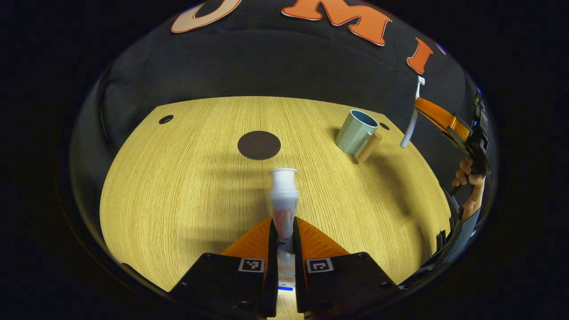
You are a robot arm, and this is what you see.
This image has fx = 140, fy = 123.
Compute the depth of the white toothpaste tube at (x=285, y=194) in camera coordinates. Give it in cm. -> ~12.7 centimetres.
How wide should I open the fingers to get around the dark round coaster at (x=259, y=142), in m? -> ~0.098 metres.
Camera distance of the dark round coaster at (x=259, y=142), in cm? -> ~31.9 centimetres.
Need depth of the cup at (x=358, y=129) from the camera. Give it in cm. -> ~28.2 centimetres.
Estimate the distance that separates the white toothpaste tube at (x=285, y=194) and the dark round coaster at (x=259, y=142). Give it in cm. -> ~21.8 centimetres.
